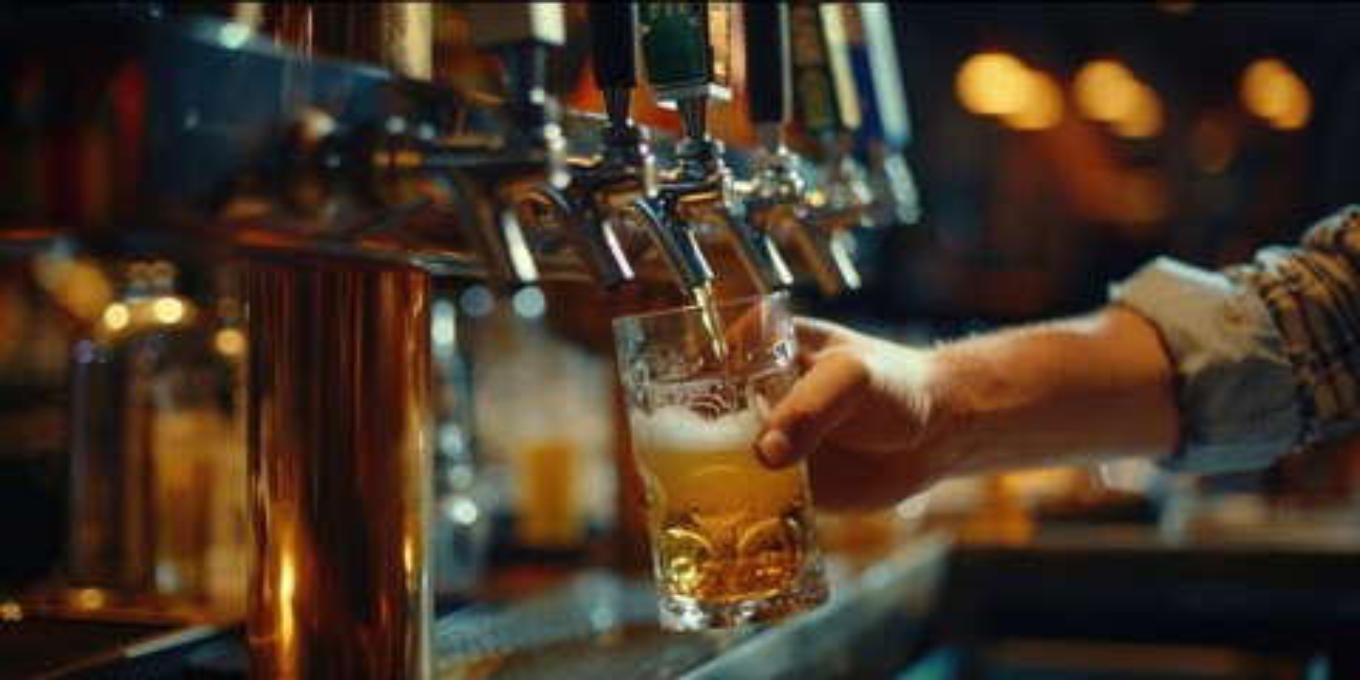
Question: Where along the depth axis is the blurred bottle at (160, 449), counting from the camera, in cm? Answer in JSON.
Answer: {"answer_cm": 158.0}

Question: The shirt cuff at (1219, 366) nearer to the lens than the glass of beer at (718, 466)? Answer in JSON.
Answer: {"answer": false}

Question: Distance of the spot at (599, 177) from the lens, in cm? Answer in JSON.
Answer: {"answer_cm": 100.4}

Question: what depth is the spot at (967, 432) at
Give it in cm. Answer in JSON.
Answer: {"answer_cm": 132.1}

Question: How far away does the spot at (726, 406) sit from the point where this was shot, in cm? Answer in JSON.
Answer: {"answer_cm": 108.8}

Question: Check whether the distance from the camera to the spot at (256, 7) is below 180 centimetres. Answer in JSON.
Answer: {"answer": true}

